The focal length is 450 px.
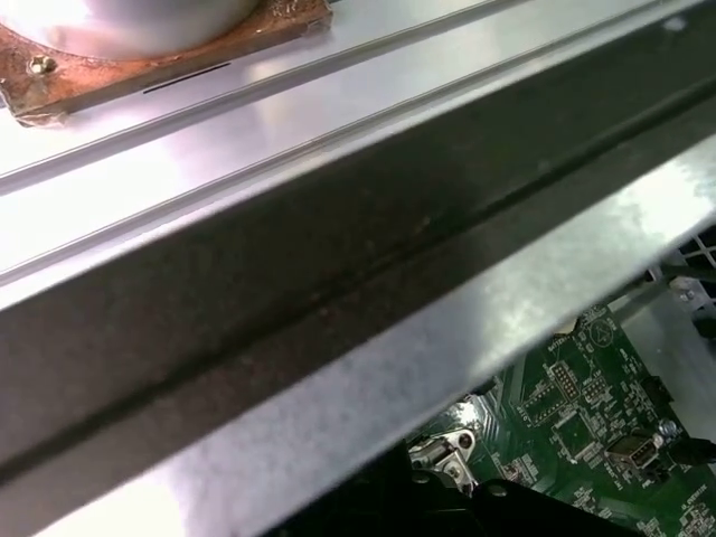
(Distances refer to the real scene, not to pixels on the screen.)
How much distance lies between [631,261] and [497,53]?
26.1cm

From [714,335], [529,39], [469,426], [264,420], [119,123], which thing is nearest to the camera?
[264,420]

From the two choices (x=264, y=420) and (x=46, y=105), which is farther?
(x=46, y=105)

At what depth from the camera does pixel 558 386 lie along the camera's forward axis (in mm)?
194

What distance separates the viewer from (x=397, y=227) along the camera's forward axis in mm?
31

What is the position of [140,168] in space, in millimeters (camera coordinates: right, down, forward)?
(-97, -47, 199)

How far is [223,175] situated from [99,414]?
19.4cm

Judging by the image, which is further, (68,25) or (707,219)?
(68,25)

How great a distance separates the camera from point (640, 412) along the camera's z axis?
7.87 inches

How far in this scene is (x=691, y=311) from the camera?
234 mm

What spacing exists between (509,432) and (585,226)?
171 mm

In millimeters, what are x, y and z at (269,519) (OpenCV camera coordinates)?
(-5, 14, 25)

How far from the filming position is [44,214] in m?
0.186

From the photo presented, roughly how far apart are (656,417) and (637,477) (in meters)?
0.029

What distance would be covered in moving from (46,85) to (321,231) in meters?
0.222

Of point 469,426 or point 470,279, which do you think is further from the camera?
point 469,426

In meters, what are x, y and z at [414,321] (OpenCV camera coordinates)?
(0.004, 0.003, 0.030)

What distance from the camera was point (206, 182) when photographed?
20.3 cm

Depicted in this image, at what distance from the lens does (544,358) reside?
196mm

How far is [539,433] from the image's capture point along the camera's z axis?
0.613 feet

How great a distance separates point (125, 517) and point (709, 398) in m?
0.284

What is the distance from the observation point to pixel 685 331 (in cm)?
23.1

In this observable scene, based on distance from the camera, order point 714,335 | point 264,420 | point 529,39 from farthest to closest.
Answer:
point 529,39 → point 714,335 → point 264,420
